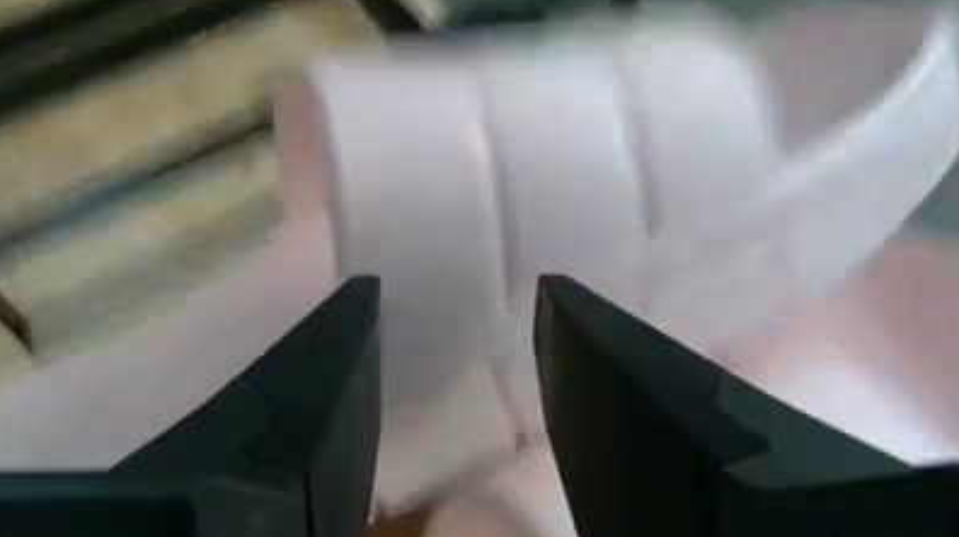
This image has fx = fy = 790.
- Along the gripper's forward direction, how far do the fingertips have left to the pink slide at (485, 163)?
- 0.035 metres.
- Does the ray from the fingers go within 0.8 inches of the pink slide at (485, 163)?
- Yes.
